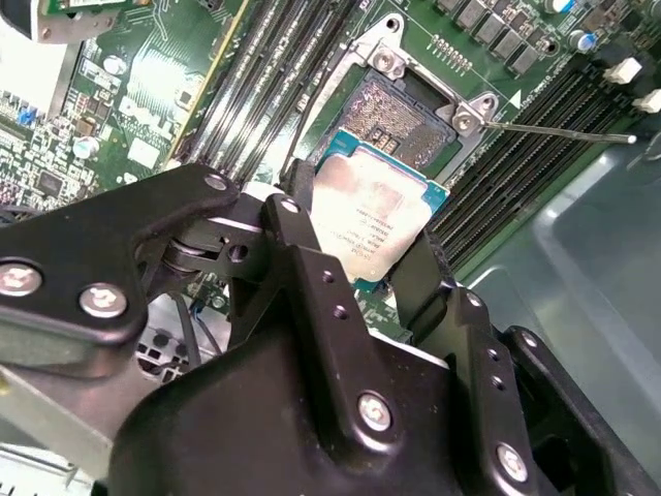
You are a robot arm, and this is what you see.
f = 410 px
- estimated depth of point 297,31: 17.2 cm
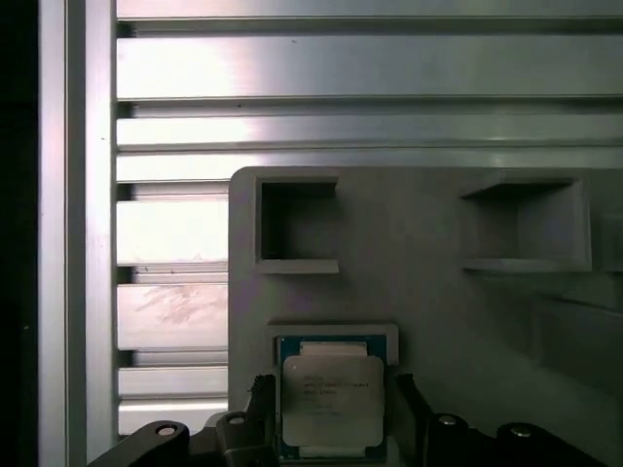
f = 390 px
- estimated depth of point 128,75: 18.6 cm
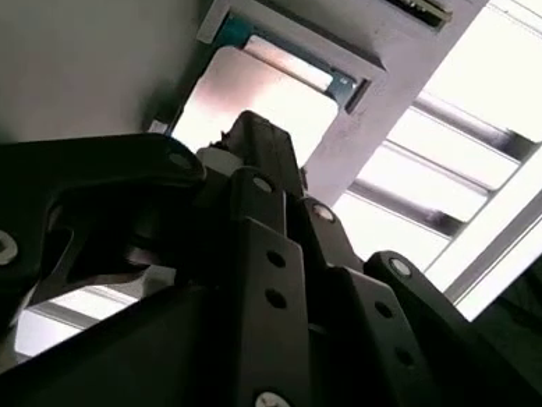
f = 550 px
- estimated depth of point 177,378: 7.3 cm
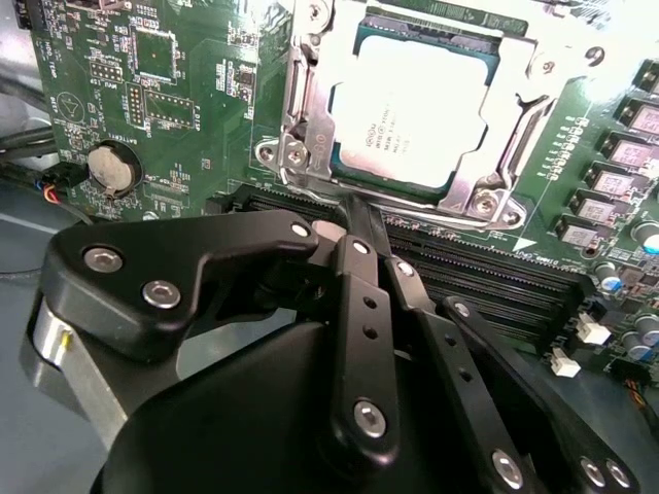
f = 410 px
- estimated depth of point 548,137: 13.2 cm
